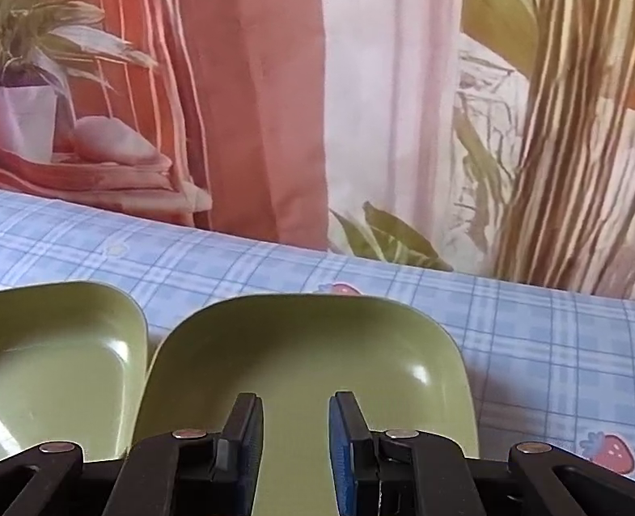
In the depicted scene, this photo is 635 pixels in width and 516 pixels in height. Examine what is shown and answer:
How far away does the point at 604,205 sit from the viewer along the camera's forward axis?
0.40 m

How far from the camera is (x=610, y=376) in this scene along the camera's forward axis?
31.5 centimetres

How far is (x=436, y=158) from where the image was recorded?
16.96 inches

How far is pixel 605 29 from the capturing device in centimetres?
32.0

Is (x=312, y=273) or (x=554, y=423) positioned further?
(x=312, y=273)

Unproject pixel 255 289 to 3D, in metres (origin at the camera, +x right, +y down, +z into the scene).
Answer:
(-0.040, 0.020, 0.385)

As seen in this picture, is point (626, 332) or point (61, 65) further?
point (61, 65)

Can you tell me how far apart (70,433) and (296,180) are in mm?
281

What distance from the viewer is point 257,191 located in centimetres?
52.2

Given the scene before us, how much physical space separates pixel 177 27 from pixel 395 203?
0.716 ft

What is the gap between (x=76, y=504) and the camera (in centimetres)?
7.6

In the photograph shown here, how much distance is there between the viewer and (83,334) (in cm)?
33.7

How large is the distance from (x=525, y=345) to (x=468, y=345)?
0.04 m

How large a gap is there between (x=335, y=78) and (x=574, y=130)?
172mm

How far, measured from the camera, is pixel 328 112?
0.44 m

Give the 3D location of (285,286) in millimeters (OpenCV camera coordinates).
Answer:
(-21, 18, 386)

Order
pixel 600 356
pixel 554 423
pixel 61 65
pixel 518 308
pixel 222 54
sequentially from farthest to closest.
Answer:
pixel 61 65
pixel 222 54
pixel 518 308
pixel 600 356
pixel 554 423

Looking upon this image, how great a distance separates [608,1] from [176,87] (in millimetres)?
336

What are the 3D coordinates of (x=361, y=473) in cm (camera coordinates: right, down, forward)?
(0.7, 3.5, 9.3)

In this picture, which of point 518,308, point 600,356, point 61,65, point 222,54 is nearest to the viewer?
point 600,356

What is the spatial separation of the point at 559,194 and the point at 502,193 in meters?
0.04

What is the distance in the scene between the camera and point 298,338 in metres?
0.32

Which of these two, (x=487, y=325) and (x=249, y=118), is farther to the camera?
(x=249, y=118)
